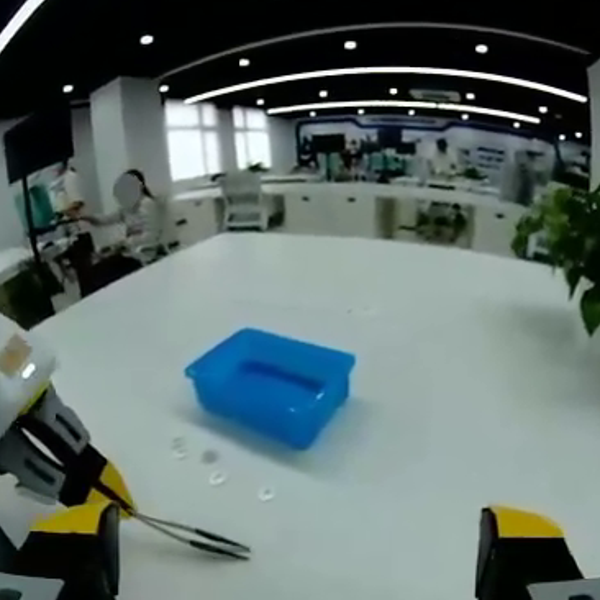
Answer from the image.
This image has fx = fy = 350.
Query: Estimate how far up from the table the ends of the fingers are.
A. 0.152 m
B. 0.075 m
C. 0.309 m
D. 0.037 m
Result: A
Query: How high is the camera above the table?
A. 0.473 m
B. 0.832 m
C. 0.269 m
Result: C
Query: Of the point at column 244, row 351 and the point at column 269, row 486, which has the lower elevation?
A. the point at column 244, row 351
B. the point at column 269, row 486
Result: B
